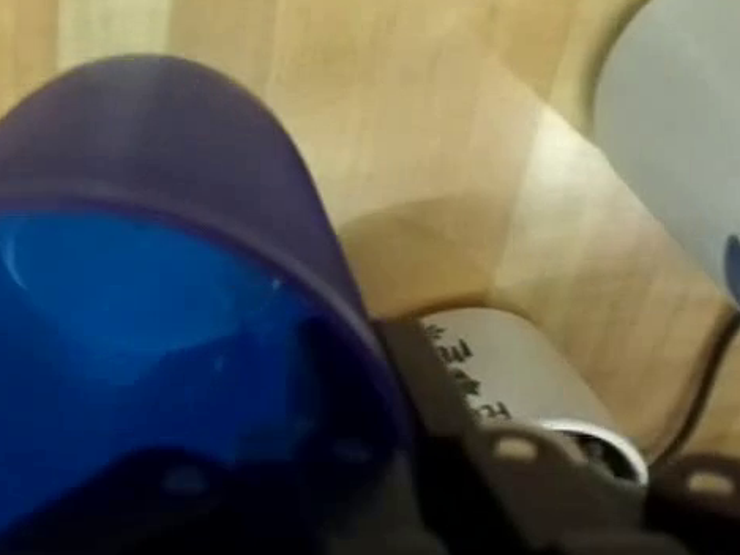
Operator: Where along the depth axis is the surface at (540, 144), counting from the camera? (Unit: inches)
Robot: 13.1in or so.
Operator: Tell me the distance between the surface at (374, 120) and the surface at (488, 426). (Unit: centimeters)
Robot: The distance is about 18.3cm.
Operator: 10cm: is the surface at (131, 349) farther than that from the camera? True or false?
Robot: True
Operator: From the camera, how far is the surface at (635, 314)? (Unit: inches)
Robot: 15.2in.
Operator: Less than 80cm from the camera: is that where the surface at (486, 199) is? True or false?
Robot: True
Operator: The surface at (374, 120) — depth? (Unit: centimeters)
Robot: Looks like 31.0cm.
